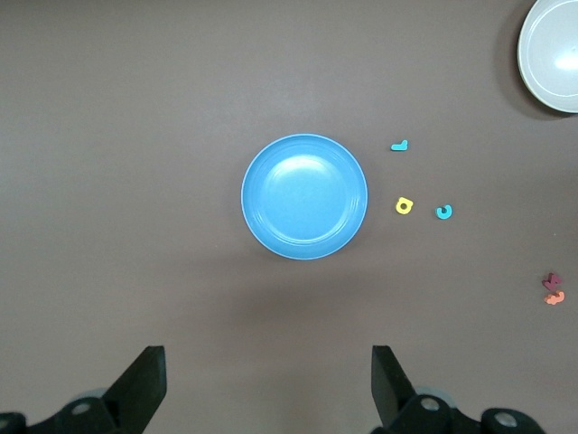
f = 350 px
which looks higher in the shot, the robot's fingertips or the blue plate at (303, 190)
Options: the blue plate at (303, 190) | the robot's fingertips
the blue plate at (303, 190)
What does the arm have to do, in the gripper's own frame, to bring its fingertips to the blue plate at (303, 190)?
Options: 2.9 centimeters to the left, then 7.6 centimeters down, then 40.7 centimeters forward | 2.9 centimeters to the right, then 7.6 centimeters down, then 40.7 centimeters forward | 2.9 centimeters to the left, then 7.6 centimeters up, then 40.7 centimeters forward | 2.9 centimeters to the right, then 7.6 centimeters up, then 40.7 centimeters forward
2.9 centimeters to the right, then 7.6 centimeters up, then 40.7 centimeters forward
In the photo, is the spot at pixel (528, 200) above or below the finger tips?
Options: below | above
above
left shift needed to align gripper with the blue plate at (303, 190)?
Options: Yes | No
No
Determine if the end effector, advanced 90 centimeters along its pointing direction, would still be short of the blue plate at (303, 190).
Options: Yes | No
No
